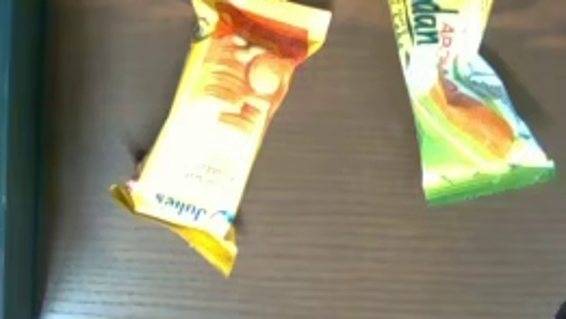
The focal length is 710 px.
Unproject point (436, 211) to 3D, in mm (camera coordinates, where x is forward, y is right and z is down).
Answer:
(355, 73, 24)

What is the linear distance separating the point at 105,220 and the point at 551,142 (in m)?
0.219

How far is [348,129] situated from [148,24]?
10.5 centimetres

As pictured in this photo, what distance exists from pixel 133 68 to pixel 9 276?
0.111 m

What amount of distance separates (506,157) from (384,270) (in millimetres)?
80

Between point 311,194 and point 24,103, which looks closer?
point 24,103

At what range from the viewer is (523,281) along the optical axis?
0.371 m

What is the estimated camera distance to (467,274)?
1.194 feet

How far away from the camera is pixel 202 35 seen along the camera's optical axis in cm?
29.1

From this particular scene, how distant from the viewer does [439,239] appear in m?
0.358

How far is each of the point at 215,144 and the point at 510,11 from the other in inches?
6.27

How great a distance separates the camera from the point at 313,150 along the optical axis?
0.337 metres

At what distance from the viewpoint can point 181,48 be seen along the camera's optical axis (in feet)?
1.035

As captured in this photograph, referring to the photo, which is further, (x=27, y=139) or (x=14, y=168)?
(x=27, y=139)

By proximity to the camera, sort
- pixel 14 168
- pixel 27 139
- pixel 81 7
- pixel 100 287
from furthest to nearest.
pixel 100 287 > pixel 81 7 > pixel 27 139 > pixel 14 168

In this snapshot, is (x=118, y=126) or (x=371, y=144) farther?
(x=371, y=144)

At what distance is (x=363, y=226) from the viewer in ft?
1.143

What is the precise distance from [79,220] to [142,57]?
0.080 meters

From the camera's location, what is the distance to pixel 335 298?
351mm

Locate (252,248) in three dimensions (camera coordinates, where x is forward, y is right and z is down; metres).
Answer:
(0.338, -0.015, 0.041)

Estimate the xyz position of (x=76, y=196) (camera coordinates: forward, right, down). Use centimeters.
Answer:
(31.7, -9.5, 1.7)

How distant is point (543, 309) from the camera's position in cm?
37.6

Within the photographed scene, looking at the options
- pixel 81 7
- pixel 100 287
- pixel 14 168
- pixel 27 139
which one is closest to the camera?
pixel 14 168
